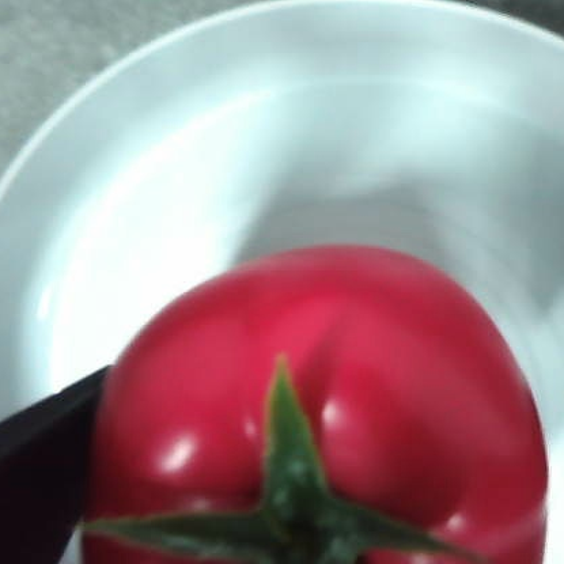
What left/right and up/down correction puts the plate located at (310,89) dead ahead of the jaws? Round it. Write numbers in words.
one centimetre to the left, five centimetres up
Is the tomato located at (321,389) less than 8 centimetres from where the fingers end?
yep
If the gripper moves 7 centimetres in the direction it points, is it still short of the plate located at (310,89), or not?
nope
